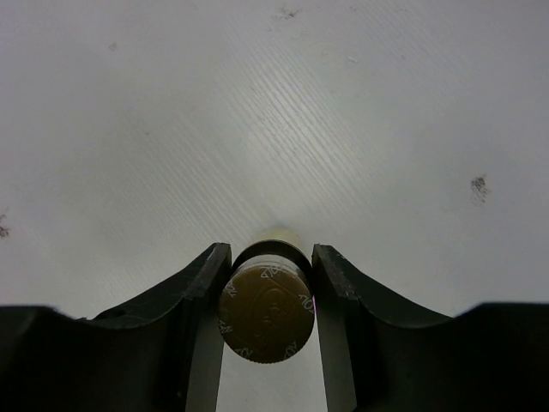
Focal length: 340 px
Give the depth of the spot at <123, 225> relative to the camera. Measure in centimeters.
24.6

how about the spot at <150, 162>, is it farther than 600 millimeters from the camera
no

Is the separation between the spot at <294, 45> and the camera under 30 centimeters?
yes

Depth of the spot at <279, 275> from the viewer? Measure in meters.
0.097

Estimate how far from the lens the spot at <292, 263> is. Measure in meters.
0.109

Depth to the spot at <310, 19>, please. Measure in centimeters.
25.8

